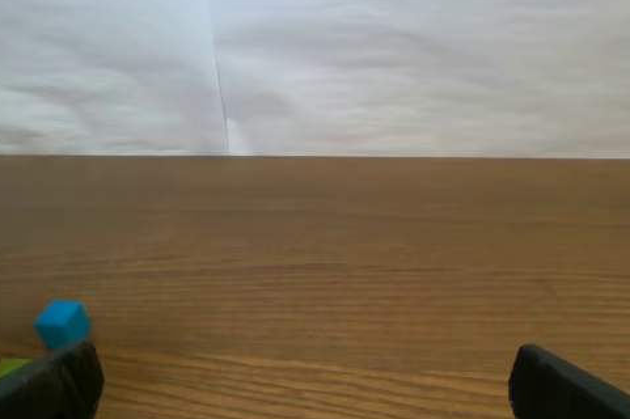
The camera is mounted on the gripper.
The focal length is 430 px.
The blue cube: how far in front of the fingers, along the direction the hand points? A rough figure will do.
About 7 inches
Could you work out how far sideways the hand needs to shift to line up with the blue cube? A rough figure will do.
7 inches to the left
